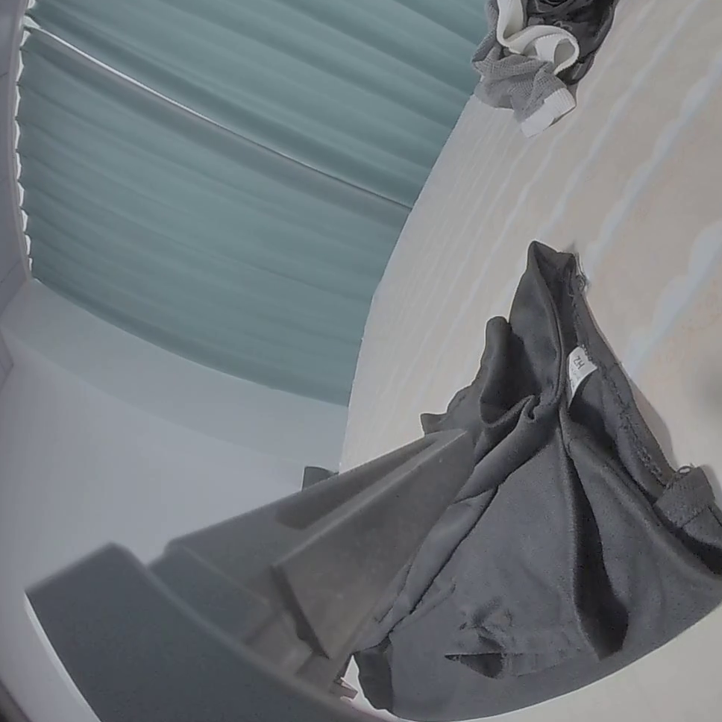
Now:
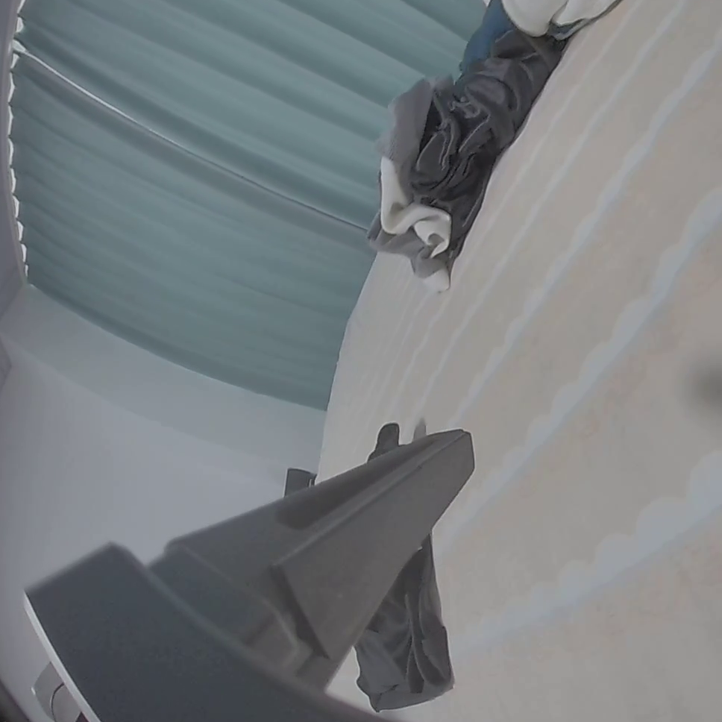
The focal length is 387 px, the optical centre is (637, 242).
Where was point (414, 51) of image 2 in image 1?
[444, 10]
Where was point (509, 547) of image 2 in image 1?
out of view
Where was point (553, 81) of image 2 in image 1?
out of view
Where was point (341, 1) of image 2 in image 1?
out of view
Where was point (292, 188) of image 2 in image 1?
[315, 158]
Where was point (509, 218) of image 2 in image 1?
out of view
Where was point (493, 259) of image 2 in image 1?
[670, 20]
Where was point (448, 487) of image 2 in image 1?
on the gripper
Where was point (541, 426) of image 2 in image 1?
out of view
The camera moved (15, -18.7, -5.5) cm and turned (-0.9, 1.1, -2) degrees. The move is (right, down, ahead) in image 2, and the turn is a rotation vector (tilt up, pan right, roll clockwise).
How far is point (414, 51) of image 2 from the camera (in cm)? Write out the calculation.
Same point in image 1: (444, 10)
Lens distortion: too large to triangulate
Depth by eye ≈ 129.8 cm
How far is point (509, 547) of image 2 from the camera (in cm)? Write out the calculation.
Same point in image 1: out of view, so can't triangulate
Depth by eye ≈ 16.8 cm
